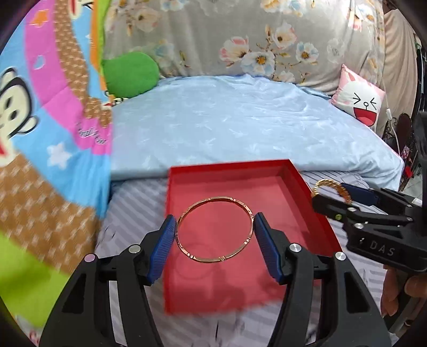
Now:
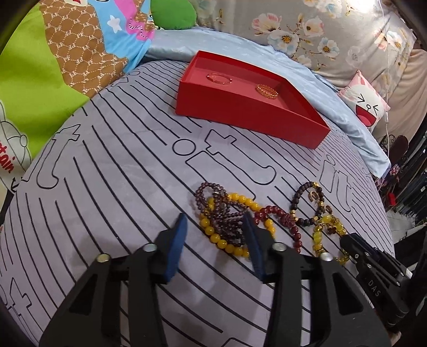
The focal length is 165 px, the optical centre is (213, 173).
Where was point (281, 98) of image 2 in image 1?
[286, 187]
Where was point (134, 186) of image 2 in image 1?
out of view
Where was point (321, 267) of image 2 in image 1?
on the gripper
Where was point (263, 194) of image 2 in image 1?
out of view
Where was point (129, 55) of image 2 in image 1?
[93, 195]
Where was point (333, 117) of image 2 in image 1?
[345, 167]
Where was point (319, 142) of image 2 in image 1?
hidden
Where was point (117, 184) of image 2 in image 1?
out of view
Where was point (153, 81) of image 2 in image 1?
hidden
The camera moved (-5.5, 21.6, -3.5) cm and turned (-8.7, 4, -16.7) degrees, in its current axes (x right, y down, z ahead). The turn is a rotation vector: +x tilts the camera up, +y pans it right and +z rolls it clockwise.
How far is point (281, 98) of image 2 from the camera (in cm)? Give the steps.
In image 1: (286, 187)
Lens distortion: too large to triangulate
Estimated depth: about 36.4 cm
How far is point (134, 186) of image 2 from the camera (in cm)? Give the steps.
In image 1: out of view, so can't triangulate
Estimated depth: about 13.2 cm
